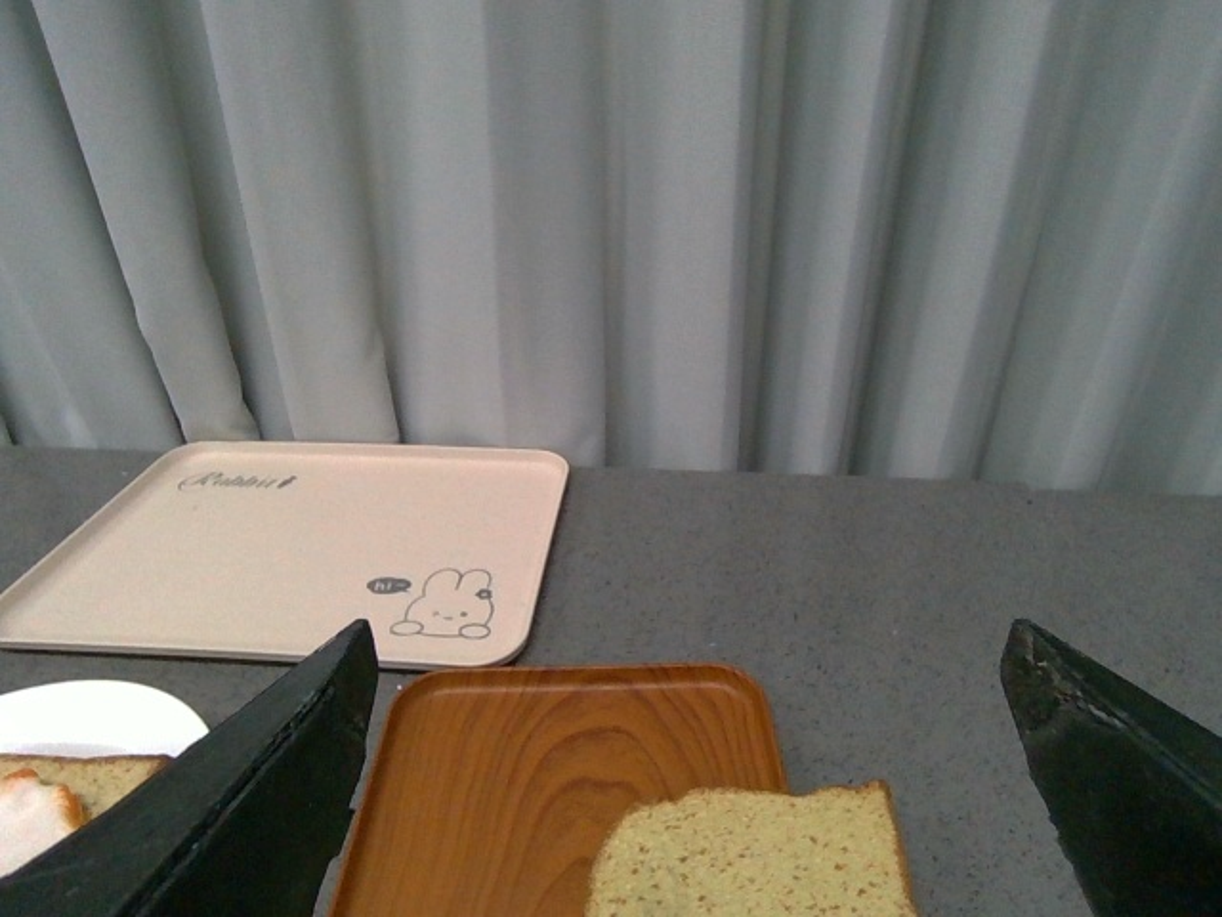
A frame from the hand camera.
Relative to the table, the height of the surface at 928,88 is 31.2 centimetres.
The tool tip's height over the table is 28.2 centimetres.
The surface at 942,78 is 31.8 centimetres above the table.
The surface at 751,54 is 33.5 centimetres above the table.
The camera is 35.3 centimetres above the table.
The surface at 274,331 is 13.6 centimetres above the table.
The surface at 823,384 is 8.5 centimetres above the table.
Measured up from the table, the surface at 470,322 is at 14.2 centimetres.
